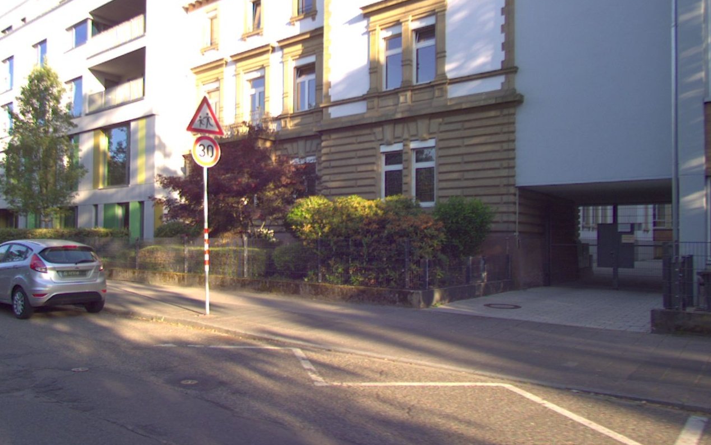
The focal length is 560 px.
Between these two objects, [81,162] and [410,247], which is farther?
[81,162]

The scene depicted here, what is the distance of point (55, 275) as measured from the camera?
978cm

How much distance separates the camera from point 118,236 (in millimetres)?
23189

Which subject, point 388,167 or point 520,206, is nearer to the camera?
point 520,206

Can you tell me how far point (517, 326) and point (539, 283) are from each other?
26.2 ft

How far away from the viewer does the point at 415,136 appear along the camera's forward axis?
18146 mm

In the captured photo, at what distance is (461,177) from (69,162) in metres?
19.1

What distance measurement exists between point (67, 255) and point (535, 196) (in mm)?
13440

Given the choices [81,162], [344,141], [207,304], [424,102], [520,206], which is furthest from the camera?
[81,162]

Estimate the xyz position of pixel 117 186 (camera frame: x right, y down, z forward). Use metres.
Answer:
(-11.56, -1.72, 26.04)

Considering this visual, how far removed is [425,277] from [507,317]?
1873 millimetres

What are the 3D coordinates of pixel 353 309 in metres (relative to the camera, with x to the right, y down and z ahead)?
(-0.05, 1.78, 11.96)

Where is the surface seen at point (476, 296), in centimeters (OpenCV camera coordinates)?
(288, 173, 1404)

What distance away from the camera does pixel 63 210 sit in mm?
26344

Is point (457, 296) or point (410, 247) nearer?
point (410, 247)

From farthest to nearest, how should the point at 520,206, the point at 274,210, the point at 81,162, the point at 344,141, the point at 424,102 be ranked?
the point at 81,162 > the point at 344,141 > the point at 424,102 > the point at 520,206 > the point at 274,210

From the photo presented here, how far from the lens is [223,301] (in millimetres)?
12808

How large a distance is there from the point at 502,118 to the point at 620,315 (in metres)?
7.11

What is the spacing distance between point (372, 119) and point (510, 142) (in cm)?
446

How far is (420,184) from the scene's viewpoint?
61.1ft

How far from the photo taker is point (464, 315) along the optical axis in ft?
36.4

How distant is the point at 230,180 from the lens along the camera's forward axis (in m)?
14.7

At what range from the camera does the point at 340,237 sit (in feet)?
44.0
